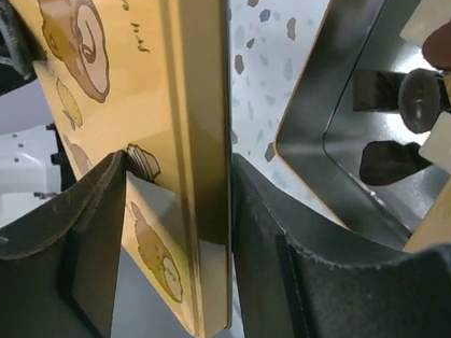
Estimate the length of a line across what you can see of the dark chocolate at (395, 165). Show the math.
True size ≈ 2.5 cm
Edges: (395, 141), (395, 182)
Apparent size = 182 - 141 = 41 px
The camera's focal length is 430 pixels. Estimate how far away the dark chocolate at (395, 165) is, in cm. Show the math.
Distance from the camera = focal length * true size / apparent size = 430 * 2.5 / 41 = 26.2 cm
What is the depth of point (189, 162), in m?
0.111
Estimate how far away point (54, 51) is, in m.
0.157
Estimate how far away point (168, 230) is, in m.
0.138
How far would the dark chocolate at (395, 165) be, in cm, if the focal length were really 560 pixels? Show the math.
Distance from the camera = focal length * true size / apparent size = 560 * 2.5 / 41 = 34.1 cm
